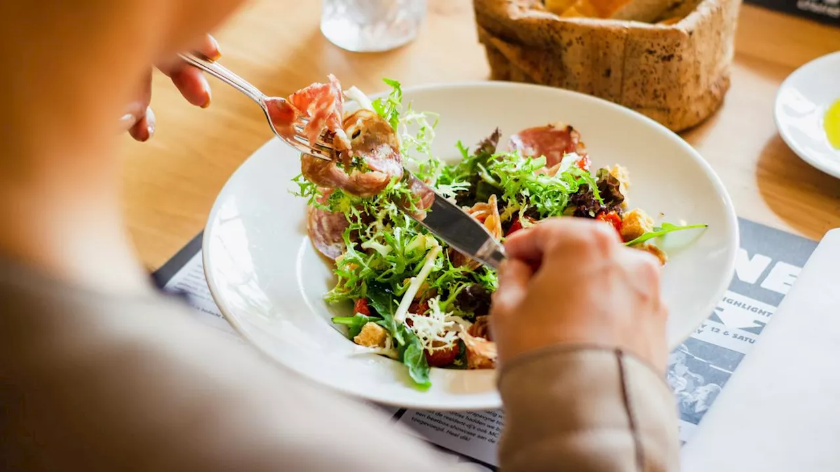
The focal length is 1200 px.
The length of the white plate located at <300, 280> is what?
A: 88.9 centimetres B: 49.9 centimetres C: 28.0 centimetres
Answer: C
